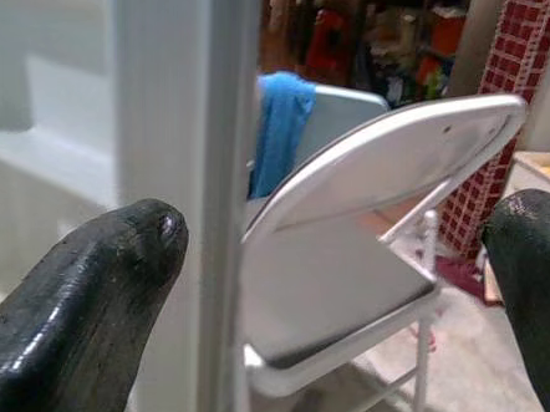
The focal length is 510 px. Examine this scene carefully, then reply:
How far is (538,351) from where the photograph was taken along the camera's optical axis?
0.081 metres

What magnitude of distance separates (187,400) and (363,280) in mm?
325

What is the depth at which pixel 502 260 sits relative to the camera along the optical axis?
0.094m

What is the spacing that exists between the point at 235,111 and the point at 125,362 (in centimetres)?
40.4

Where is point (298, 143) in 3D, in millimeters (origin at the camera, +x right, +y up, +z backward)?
(44, 119, -950)

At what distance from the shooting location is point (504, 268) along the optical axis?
0.092m

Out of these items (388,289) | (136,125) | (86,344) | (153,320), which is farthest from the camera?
(388,289)

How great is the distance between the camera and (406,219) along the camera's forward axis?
0.866 m

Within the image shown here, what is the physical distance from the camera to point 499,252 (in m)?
0.095

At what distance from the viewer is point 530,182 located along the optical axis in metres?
1.379

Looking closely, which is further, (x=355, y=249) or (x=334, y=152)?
(x=355, y=249)

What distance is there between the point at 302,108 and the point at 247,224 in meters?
0.433

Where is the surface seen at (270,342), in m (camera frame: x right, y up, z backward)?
(-0.005, -0.179, -0.658)

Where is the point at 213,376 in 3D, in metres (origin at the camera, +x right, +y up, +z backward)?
(-0.076, -0.210, -0.622)

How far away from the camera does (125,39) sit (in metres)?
0.391

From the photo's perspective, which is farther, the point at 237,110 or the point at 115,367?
the point at 237,110

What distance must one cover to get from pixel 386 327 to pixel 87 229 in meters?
0.722

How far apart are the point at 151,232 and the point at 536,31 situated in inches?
58.72

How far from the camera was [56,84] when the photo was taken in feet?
1.869

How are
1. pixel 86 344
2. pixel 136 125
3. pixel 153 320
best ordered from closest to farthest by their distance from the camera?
pixel 86 344, pixel 153 320, pixel 136 125

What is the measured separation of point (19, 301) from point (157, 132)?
1.294ft

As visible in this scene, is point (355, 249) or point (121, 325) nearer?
point (121, 325)

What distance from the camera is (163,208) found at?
3.75 inches
